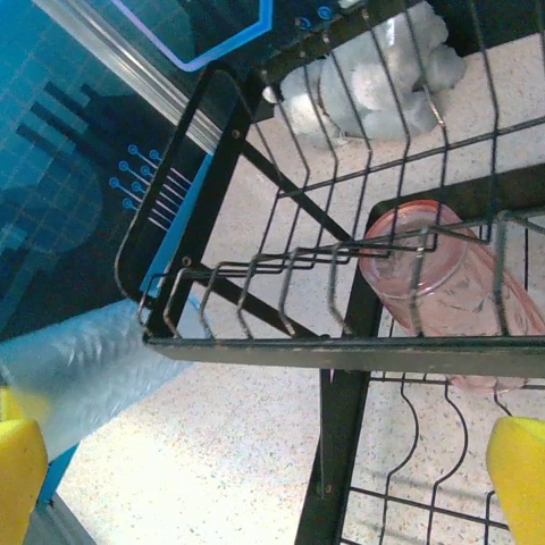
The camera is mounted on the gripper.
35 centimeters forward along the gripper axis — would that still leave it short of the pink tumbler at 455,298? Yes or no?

no

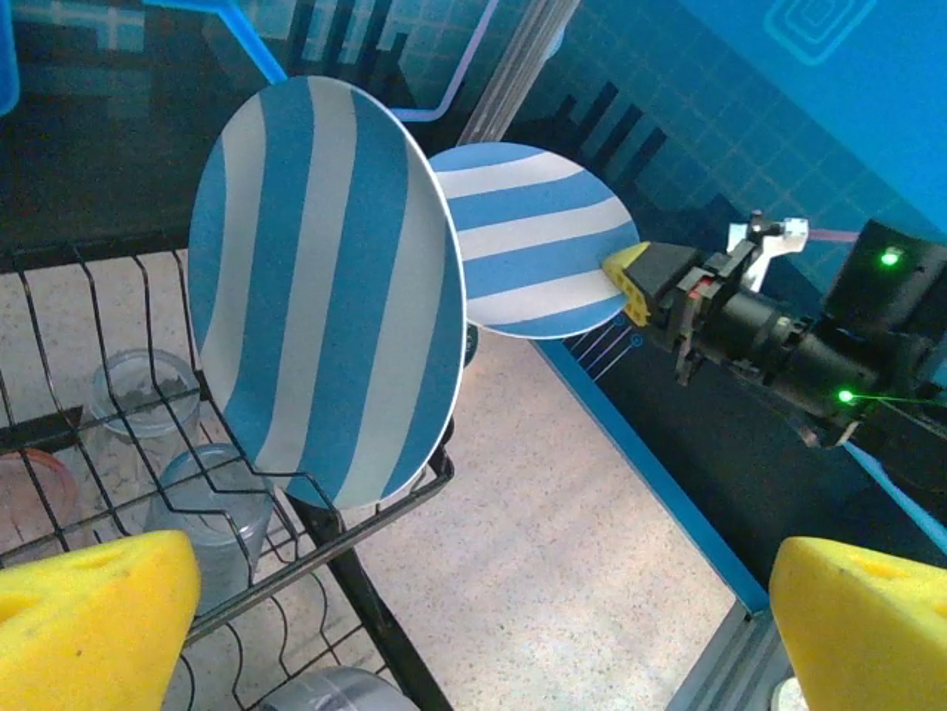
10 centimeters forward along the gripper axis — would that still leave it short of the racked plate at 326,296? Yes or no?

yes

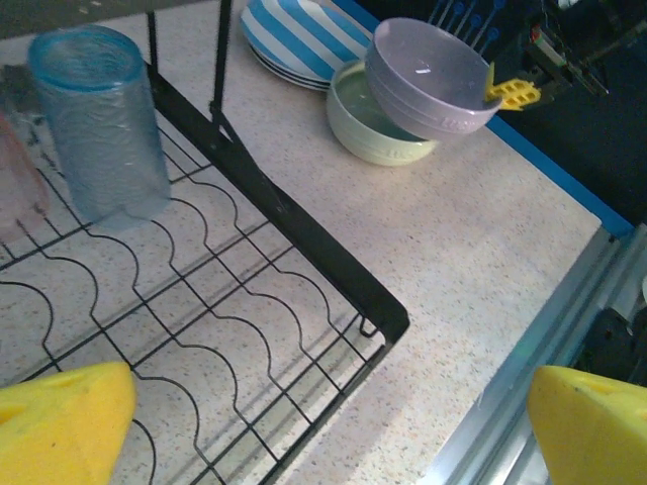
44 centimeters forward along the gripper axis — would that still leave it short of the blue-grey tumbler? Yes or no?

no

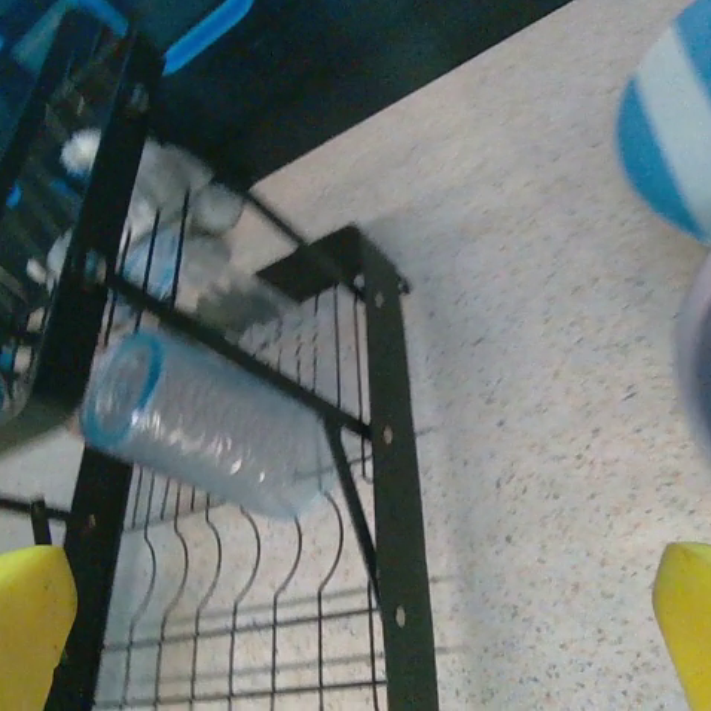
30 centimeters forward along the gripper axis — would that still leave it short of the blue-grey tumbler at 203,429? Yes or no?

no

